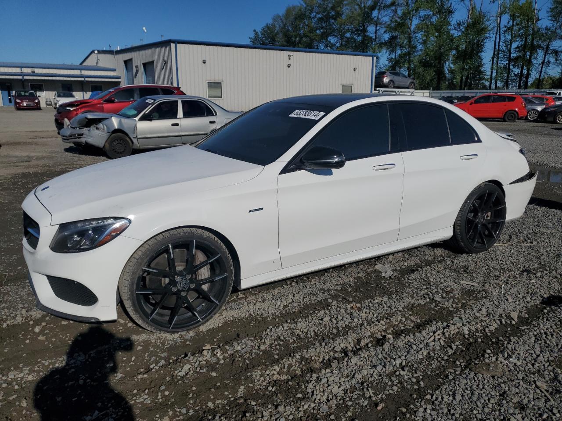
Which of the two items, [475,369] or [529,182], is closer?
[475,369]

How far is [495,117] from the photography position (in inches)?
1032

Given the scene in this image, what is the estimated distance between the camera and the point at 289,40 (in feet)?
225

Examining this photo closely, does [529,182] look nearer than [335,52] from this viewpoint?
Yes

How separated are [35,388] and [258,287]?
1.87 metres

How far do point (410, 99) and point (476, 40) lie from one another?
191ft

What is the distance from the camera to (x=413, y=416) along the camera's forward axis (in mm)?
2373

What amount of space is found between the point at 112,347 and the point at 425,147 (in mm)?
3117

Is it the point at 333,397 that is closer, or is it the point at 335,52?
the point at 333,397

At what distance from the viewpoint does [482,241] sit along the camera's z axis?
15.1ft

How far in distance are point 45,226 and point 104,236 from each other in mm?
435

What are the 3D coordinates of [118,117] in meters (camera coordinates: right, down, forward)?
(-3.95, -2.27, 10.70)

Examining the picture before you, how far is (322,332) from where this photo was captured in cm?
319

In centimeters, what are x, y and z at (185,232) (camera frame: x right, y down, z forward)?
(-64, 15, 295)

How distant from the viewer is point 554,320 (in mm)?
3346

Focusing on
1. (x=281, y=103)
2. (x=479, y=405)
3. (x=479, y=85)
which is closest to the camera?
(x=479, y=405)

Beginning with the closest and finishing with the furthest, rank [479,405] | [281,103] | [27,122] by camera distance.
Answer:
[479,405]
[281,103]
[27,122]

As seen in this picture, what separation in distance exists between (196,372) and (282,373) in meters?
0.53

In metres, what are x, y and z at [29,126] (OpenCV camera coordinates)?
(-11.91, -3.98, 20.78)

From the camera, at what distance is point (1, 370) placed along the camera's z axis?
269 cm

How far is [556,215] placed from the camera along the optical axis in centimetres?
610

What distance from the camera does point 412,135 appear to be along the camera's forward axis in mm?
4055

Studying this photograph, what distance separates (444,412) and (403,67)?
62373 mm
